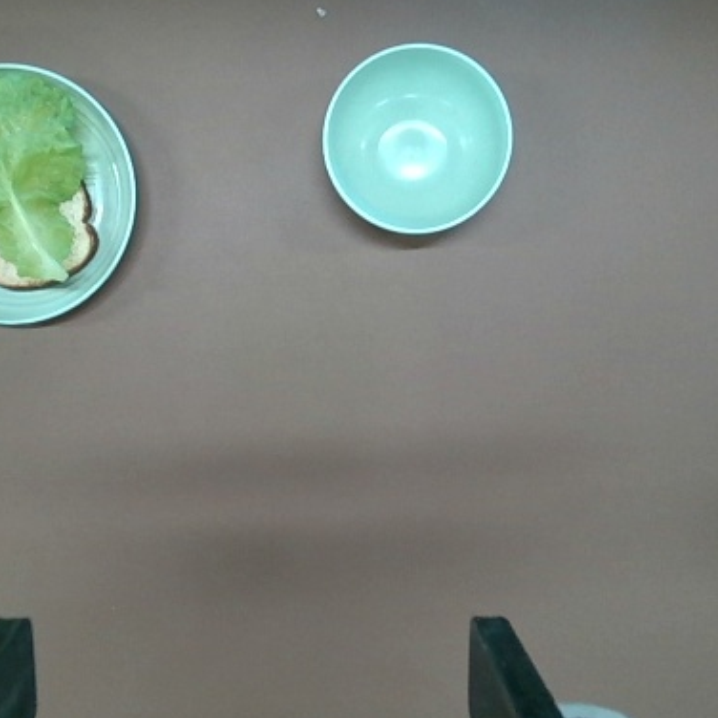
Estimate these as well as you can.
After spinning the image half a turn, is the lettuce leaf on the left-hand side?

no

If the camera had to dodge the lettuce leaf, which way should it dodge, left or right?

right

